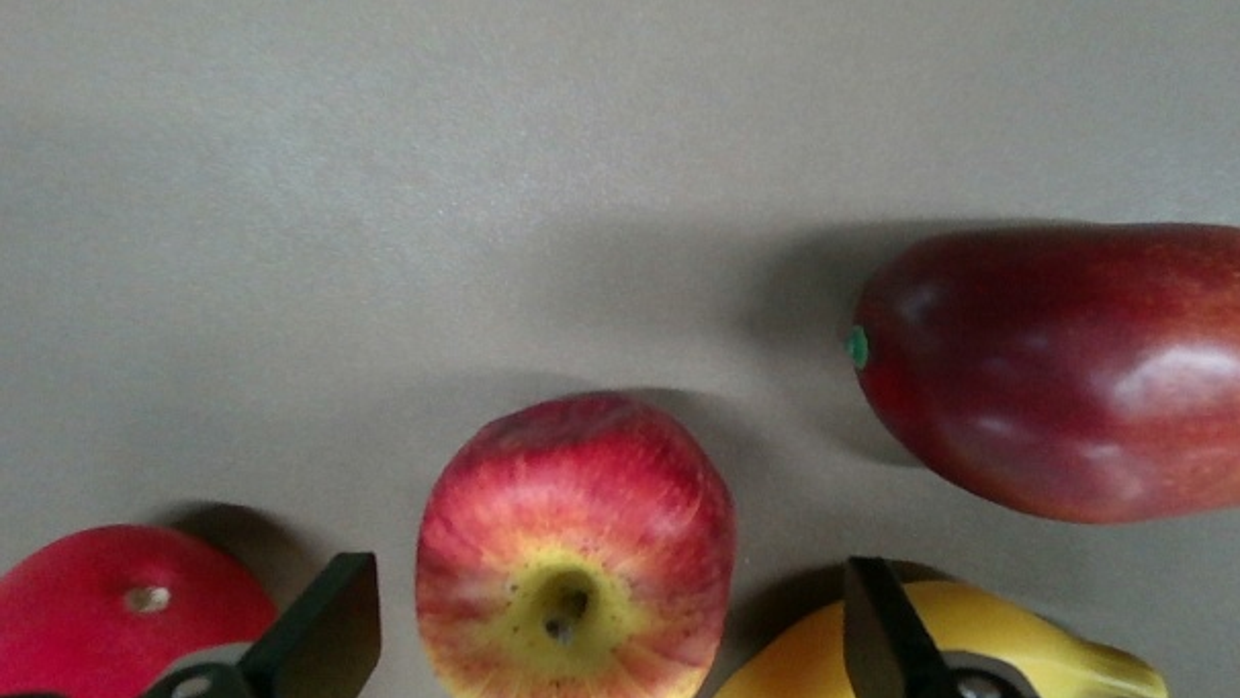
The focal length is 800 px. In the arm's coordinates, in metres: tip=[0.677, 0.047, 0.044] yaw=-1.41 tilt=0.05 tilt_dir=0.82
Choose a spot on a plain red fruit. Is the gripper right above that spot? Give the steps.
Plain red fruit: at (121, 611)
Spot straight below the gripper: (611, 601)
Error right in the picture ≈ -0.106 m
Error up in the picture ≈ -0.001 m
Picture right, in the arm's axes = (cos(yaw), sin(yaw)) = (cos(-1.41), sin(-1.41)) = (0.160, -0.987)
Picture up, in the arm's axes = (-sin(yaw), cos(yaw)) = (0.987, 0.160)
Move = error right · picture right + error up · picture up = -0.106 · (0.160, -0.987) + (-0.001) · (0.987, 0.160) = (-0.018, 0.104) m
Target = tip + move = (0.677, 0.047) + (-0.018, 0.104) = (0.659, 0.151) m
Length of the move = √((-0.018)² + 0.104²) = 0.106 m
Lined up (within 0.02 m)? 0.106 ≥ 0.02, so no
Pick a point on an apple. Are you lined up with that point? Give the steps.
Apple: at (576, 565)
Spot straight below the gripper: (611, 601)
Error right in the picture ≈ -0.005 m
Error up in the picture ≈ 0.013 m
Picture right, in the arm's axes = (cos(yaw), sin(yaw)) = (cos(-1.41), sin(-1.41)) = (0.160, -0.987)
Picture up, in the arm's axes = (-sin(yaw), cos(yaw)) = (0.987, 0.160)
Move = error right · picture right + error up · picture up = -0.005 · (0.160, -0.987) + 0.013 · (0.987, 0.160) = (0.012, 0.007) m
Target = tip + move = (0.677, 0.047) + (0.012, 0.007) = (0.689, 0.054) m
Length of the move = √(0.012² + 0.007²) = 0.014 m
Lined up (within 0.02 m)? 0.014 < 0.02, so yes
